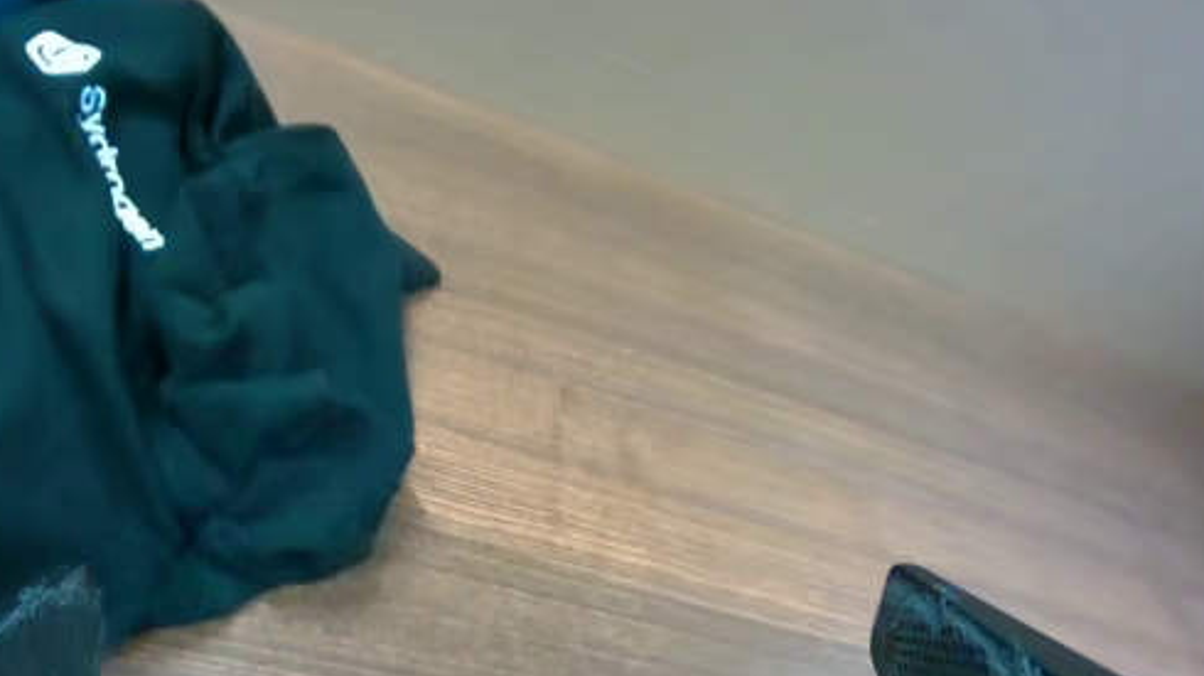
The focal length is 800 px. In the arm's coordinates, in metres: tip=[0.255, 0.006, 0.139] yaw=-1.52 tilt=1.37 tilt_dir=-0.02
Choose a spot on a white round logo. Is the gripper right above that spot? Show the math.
White round logo: at (60, 55)
Spot straight below the gripper: below the picture
Gap right in the picture ≈ -0.138 m
Gap up in the picture ≈ 0.218 m
Picture right, in the arm's axes = (cos(yaw), sin(yaw)) = (cos(-1.52), sin(-1.52)) = (0.051, -0.999)
Picture up, in the arm's axes = (-sin(yaw), cos(yaw)) = (0.999, 0.051)
Move = gap right × picture right + gap up × picture up = -0.138 × (0.051, -0.999) + 0.218 × (0.999, 0.051) = (0.211, 0.149) m
New position = tip + move = (0.255, 0.006) + (0.211, 0.149) = (0.466, 0.155) m
Length of the move = √(0.211² + 0.149²) = 0.258 m
Lined up (within 0.02 m)? 0.258 ≥ 0.02, so no
